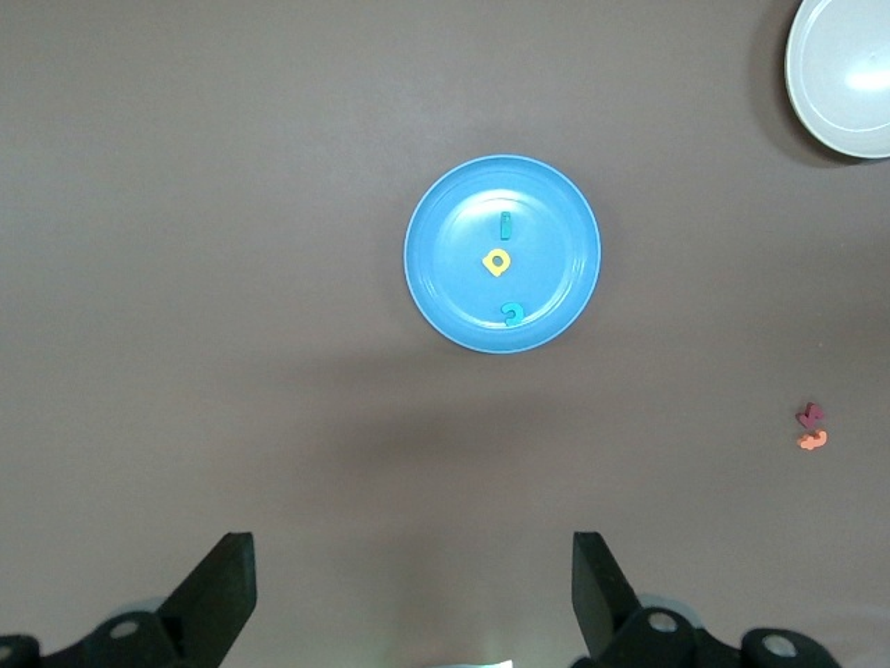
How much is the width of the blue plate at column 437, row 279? The true width of the blue plate at column 437, row 279 is 7.8 inches.
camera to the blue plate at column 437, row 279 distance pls In this image, the depth of the blue plate at column 437, row 279 is roughly 21.8 inches.
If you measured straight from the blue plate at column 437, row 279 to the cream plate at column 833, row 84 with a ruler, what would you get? As the crow flies, the blue plate at column 437, row 279 to the cream plate at column 833, row 84 is 17.4 inches.
